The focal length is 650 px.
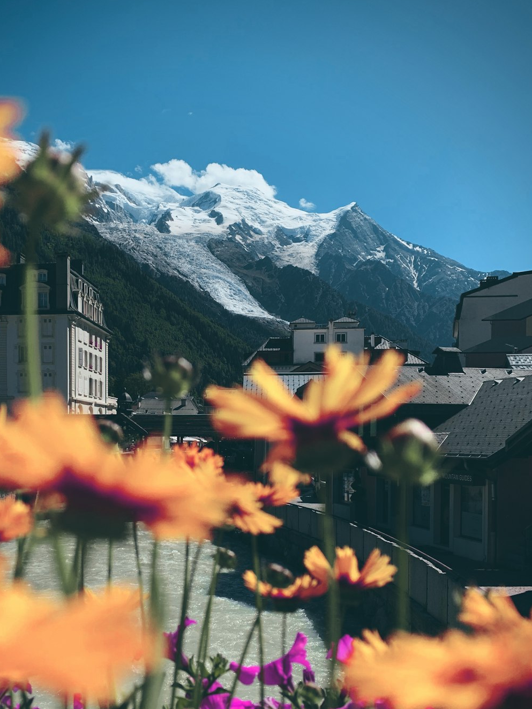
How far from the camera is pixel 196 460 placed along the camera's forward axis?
125cm

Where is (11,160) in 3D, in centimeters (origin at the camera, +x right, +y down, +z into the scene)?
(-30, -23, 76)

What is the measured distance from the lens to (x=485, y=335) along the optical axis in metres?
50.3

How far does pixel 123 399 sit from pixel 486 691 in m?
1.88

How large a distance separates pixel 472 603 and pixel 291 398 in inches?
11.0

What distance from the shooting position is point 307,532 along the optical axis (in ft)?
72.2

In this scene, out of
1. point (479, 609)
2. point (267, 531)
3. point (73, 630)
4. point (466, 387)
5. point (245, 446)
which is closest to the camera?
point (73, 630)

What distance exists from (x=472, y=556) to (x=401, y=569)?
55.6 feet

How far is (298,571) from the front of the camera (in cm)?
2409

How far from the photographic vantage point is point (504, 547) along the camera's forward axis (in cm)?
1542

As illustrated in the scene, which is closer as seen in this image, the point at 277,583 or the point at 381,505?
the point at 277,583

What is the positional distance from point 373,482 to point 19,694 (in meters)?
20.7

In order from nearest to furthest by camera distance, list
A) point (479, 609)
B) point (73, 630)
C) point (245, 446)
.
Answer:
point (73, 630) < point (479, 609) < point (245, 446)

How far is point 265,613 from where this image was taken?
62.5ft

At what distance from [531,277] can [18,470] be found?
53.8m

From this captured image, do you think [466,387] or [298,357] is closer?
[466,387]

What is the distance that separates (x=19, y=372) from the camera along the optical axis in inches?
1709

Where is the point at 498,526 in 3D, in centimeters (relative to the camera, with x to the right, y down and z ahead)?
(556, 412, 1554)

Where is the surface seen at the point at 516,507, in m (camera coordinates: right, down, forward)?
(6.11, 3.73, 15.87)

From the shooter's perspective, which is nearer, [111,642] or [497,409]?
[111,642]

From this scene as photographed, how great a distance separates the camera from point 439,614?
11889 mm

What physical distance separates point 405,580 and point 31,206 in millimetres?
688

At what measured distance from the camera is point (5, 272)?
1.37 metres
